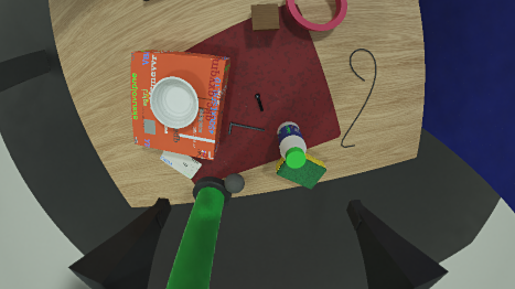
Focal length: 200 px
Q1. Checking alignment with the box near [205, 87]: does the arm go left or right?
A1. left

Q2. what's the forward distance to the sponge near [302, 173] from the fingertips along the tool axis
In centimetres, please. No need to be exact.
A2. 24 cm

Q3. From the wrist cam's point of view, where is the bowl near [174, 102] relative to the gripper's aim, horizontally and vertically, in centimetres? No need to be exact.
A3. 13 cm left, 0 cm up

Q4. For this frame, decide whether the end effector is aligned with the hex key to within 4 cm.
A4. no

Q5. For the fingertips to meet the cube near [265, 18], what sideways, vertical and forward/back shift is required, in centimetres? No need to be exact.
A5. 1 cm right, 12 cm up, 23 cm forward

Q6. offset fingertips→the point at [200, 34], gripper frame, all three axes
In centimetres, please. No need to be exact.
A6. 10 cm left, 11 cm up, 27 cm forward

Q7. Could you tell me how far to the left or right the bottle is from the fingers, in centimetres? No need to be exact.
A7. 5 cm right

